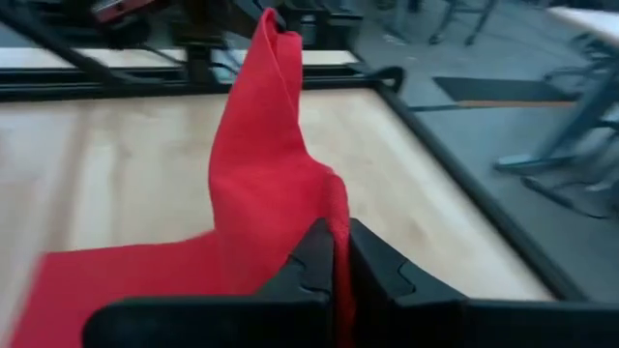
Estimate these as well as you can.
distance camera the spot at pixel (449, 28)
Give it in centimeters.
about 376.2 cm
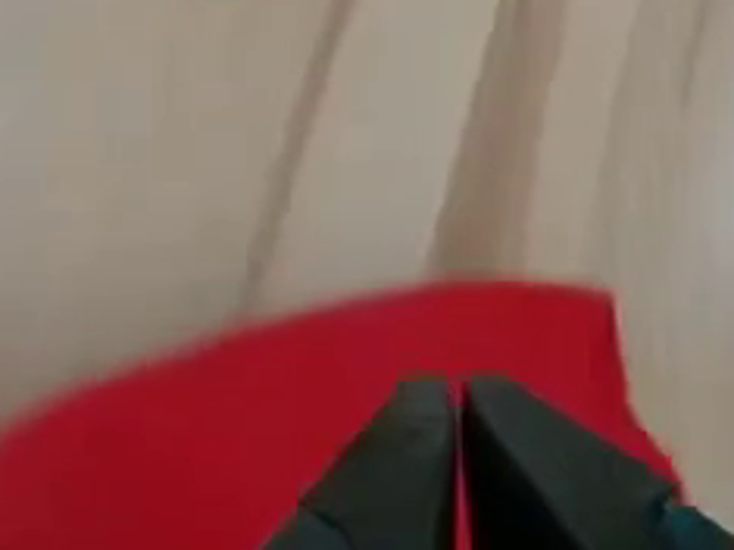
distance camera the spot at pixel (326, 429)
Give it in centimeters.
about 22.9 cm
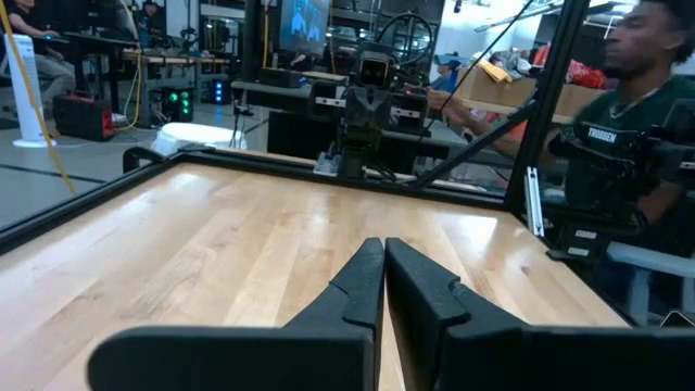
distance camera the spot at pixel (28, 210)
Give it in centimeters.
about 229.9 cm
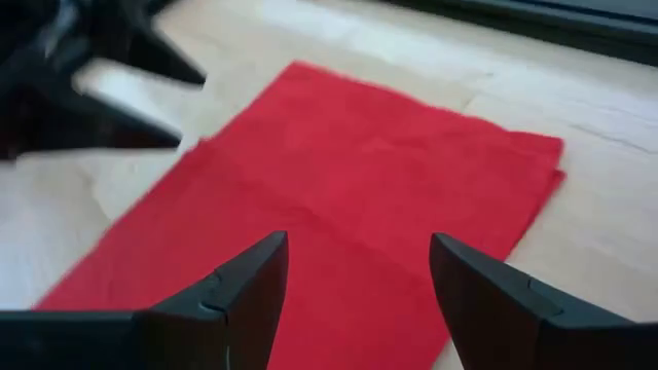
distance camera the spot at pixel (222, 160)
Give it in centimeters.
about 25.6 cm
